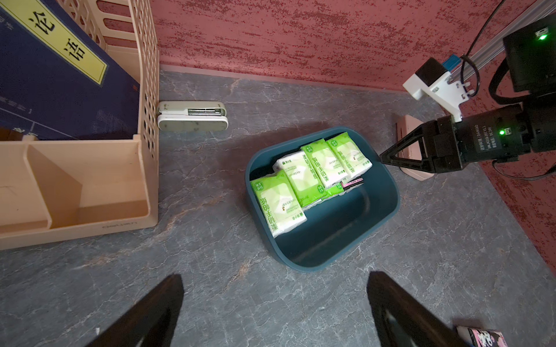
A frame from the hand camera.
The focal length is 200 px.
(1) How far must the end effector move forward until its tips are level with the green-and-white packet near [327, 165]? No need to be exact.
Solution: 9 inches.
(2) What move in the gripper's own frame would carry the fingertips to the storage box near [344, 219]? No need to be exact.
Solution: Right by 5 inches, down by 5 inches and forward by 8 inches.
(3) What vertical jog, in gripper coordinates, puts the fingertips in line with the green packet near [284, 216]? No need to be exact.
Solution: Down by 3 inches.
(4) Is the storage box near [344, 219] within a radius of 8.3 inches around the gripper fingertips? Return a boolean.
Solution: False
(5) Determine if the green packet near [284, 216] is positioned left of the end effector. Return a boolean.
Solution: False
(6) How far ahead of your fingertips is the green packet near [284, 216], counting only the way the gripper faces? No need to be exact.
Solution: 5 inches.
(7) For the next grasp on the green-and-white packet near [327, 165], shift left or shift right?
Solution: Right.
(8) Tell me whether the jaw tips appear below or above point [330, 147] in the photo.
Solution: Below.
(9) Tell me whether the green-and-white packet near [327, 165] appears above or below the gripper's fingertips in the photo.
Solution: Above.
